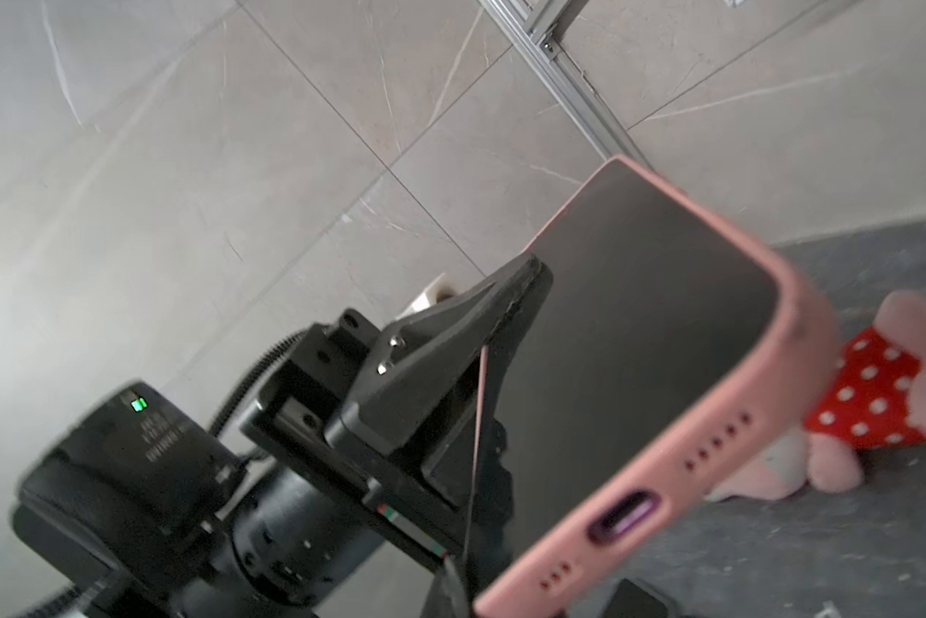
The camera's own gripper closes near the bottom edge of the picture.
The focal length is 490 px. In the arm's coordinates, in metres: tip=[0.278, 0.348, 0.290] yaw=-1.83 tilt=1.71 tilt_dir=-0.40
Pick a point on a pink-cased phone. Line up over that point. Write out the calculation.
Pink-cased phone: pixel (774, 384)
Spot straight below the gripper: below the picture
Gap right in the picture ≈ 0.059 m
Gap up in the picture ≈ -0.019 m (measured parallel to the ground, though from here the point appears above the landing spot)
Picture right, in the arm's axes = (cos(yaw), sin(yaw)) = (cos(-1.83), sin(-1.83)) = (-0.256, -0.967)
Picture up, in the arm's axes = (-sin(yaw), cos(yaw)) = (0.967, -0.256)
Move = gap right × picture right + gap up × picture up = 0.059 × (-0.256, -0.967) + (-0.019) × (0.967, -0.256) = (-0.033, -0.052) m
Target = tip + move = (0.278, 0.348) + (-0.033, -0.052) = (0.245, 0.296) m
Length of the move = √((-0.033)² + (-0.052)²) = 0.062 m
Lined up before the move (within 0.02 m)? 0.062 ≥ 0.02, so no
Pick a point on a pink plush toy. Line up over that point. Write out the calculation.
Pink plush toy: pixel (896, 399)
Spot straight below the gripper: below the picture
Gap right in the picture ≈ 0.148 m
Gap up in the picture ≈ 0.222 m
Picture right, in the arm's axes = (cos(yaw), sin(yaw)) = (cos(-1.83), sin(-1.83)) = (-0.256, -0.967)
Picture up, in the arm's axes = (-sin(yaw), cos(yaw)) = (0.967, -0.256)
Move = gap right × picture right + gap up × picture up = 0.148 × (-0.256, -0.967) + 0.222 × (0.967, -0.256) = (0.177, -0.200) m
Target = tip + move = (0.278, 0.348) + (0.177, -0.200) = (0.455, 0.148) m
Length of the move = √(0.177² + (-0.200)²) = 0.267 m
Lined up before the move (within 0.02 m)? 0.267 ≥ 0.02, so no
